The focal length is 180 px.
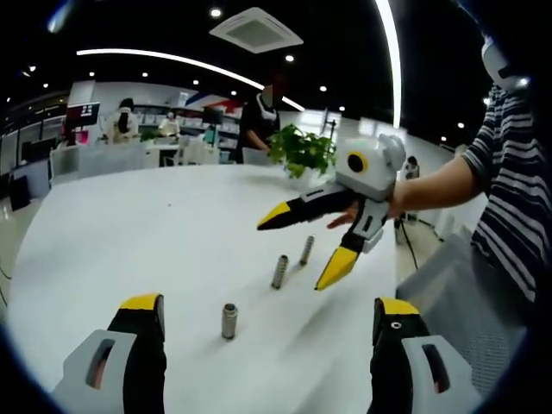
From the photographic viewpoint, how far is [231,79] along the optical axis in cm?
406.1

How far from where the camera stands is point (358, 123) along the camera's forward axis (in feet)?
12.97

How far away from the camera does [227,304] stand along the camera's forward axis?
0.503 feet

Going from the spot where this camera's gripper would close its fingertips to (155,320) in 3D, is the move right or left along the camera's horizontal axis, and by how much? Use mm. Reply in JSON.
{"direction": "left", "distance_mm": 61}

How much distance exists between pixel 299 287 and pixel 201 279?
6.08 inches

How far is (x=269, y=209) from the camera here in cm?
58.8

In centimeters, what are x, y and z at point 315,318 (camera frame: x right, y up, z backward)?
(5.7, -14.5, -21.7)

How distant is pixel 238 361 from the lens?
0.466ft

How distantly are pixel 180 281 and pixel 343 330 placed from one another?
0.795 feet

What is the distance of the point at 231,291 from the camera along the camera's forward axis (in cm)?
24.2

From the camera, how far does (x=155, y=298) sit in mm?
81

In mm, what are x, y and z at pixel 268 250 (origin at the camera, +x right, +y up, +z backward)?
(-11, -74, -362)

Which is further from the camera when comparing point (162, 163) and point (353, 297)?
point (162, 163)

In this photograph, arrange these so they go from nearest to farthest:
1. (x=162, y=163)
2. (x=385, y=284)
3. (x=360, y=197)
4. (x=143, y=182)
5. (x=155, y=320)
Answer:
(x=155, y=320) → (x=360, y=197) → (x=385, y=284) → (x=143, y=182) → (x=162, y=163)

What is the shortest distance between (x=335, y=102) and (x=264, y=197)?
477.3cm

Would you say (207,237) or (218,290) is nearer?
(218,290)

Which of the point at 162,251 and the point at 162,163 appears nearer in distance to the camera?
the point at 162,251

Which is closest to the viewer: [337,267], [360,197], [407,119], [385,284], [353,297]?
[337,267]

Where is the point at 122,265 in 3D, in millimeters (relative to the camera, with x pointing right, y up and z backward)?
(-250, -85, -214)

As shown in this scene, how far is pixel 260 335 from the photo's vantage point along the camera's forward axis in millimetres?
182

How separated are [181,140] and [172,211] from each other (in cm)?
271.1

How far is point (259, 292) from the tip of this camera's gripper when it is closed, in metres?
0.15

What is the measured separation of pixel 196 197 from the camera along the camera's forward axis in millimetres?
569

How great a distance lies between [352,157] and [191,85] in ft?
17.50

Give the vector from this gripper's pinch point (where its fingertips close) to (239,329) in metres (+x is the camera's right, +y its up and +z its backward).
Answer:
(-0.045, -0.080, -0.069)

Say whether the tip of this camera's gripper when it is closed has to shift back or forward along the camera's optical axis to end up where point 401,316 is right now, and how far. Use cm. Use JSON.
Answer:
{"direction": "back", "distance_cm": 4.6}

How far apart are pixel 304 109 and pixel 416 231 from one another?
435.9 centimetres
